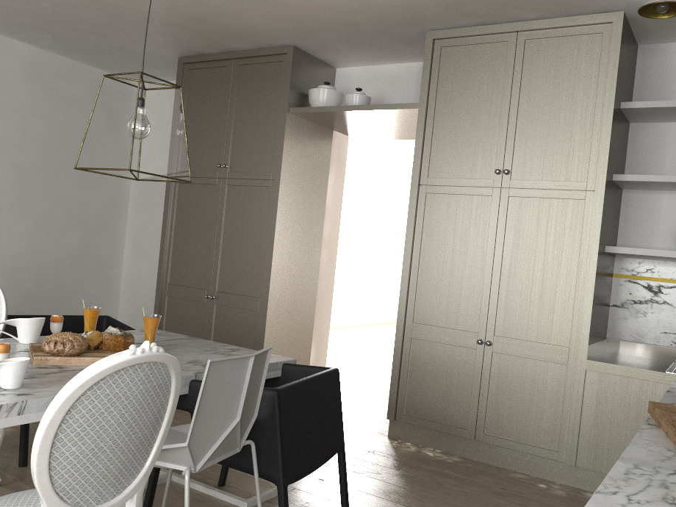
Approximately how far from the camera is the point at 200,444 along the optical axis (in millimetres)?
1789

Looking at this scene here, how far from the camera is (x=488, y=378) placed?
3.52m

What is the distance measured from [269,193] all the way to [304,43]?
1.00 meters

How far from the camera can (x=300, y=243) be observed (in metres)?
4.53

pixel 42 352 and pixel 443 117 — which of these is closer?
pixel 42 352

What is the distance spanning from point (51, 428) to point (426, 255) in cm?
273

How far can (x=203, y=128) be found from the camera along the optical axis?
15.4 ft

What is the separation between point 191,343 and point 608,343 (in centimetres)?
232

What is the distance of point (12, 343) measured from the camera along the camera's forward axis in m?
2.48

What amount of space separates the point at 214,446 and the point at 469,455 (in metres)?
2.11

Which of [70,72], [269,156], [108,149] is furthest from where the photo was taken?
[108,149]

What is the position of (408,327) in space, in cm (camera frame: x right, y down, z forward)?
(41, 43, 377)

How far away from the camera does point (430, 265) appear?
3.73m

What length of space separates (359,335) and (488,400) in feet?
16.2

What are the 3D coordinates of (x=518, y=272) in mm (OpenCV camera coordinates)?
(955, 99, 3470)

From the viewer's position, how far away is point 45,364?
2157mm

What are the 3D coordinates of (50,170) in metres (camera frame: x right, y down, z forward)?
(-2.28, -0.65, 5.12)

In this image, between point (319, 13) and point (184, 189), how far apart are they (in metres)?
1.73

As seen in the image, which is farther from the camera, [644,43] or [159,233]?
[159,233]

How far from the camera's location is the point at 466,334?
141 inches

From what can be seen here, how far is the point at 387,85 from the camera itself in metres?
4.51

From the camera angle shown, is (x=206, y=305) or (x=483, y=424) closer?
(x=483, y=424)

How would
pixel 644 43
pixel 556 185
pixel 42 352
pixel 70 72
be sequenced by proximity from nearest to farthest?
pixel 42 352 → pixel 556 185 → pixel 644 43 → pixel 70 72
